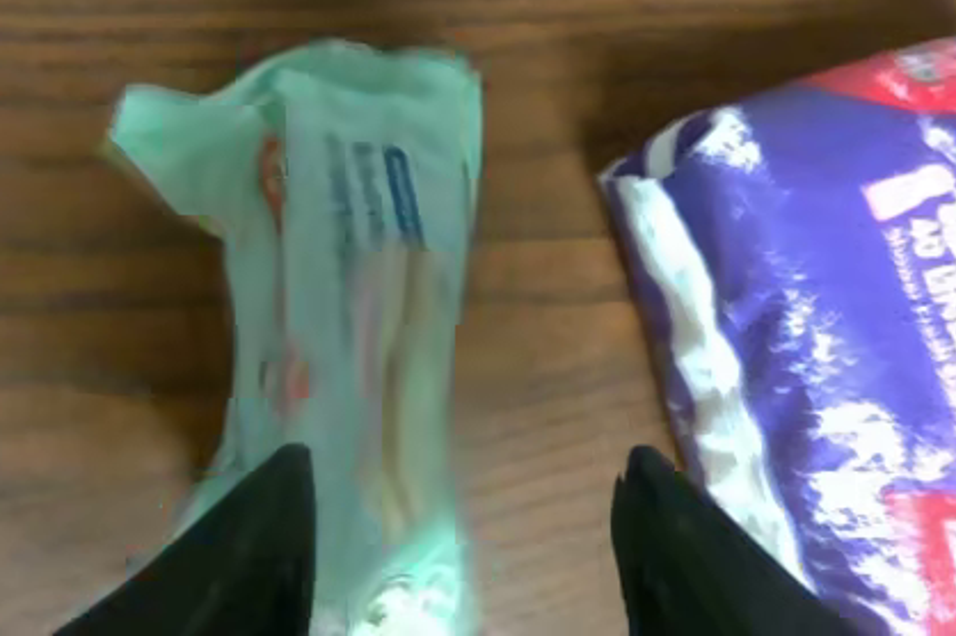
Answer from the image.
1. vertical offset of the crumpled pale green plastic packet near 344,248 from the tool axis in the tool frame? [centimetres]
up: 1.9
2. What is the remaining forward travel for the fingers to reach the crumpled pale green plastic packet near 344,248? [centimetres] Number only.
3.0
3. Which way to the crumpled pale green plastic packet near 344,248 from the tool tip, left or right?
left
